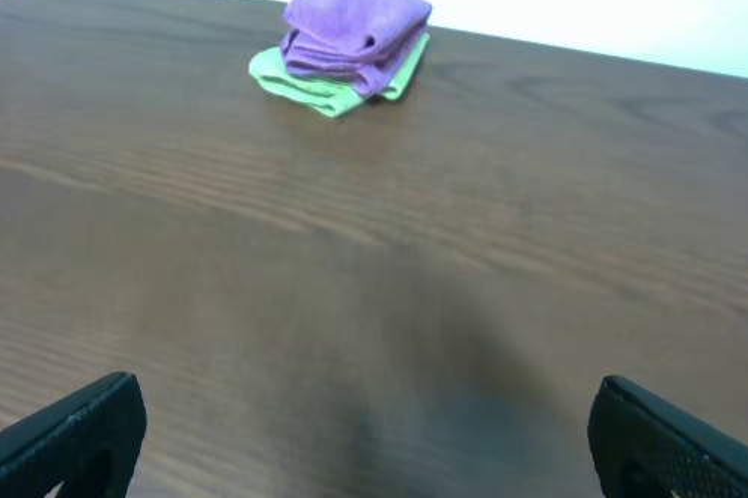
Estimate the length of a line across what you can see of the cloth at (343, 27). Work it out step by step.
Physical size ≈ 12.5 cm
Endpoints: (286, 10), (412, 49)
Size in pixels = sqrt((412 - 286)^2 + (49 - 10)^2) = 132 px
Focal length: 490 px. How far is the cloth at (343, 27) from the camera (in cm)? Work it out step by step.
Depth = focal length * physical size / size in pixels = 490 * 12.5 / 132 = 46.4 cm
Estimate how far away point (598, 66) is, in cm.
55.0
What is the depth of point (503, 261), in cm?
35.5
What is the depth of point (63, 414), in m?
0.074
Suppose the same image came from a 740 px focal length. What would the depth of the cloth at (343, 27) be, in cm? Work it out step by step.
Depth = focal length * physical size / size in pixels = 740 * 12.5 / 132 = 70.1 cm
